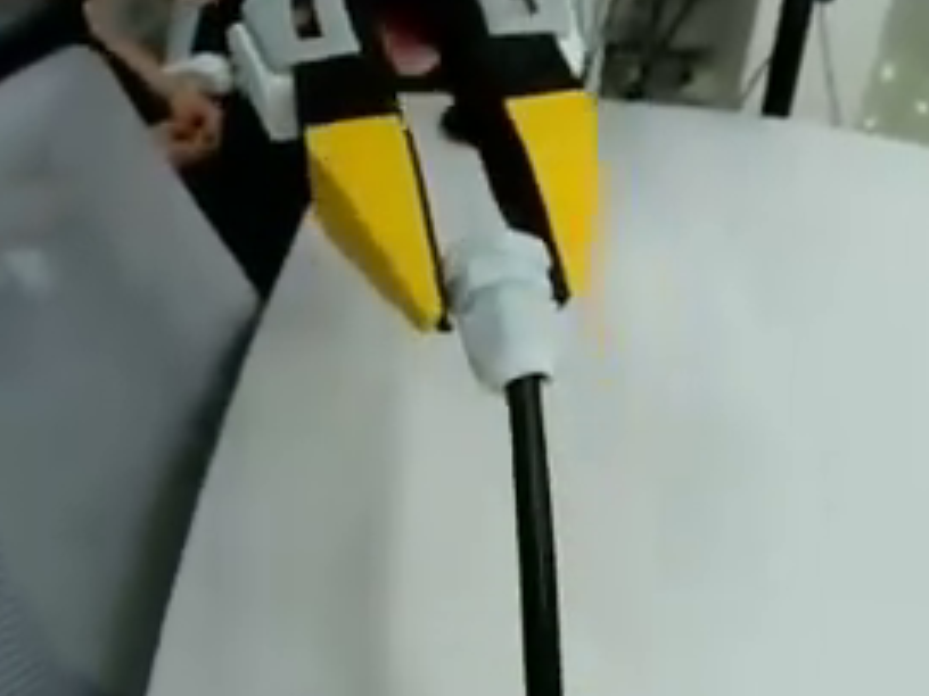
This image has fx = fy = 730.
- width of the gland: 0.02 meters.
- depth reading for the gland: 0.13 meters.
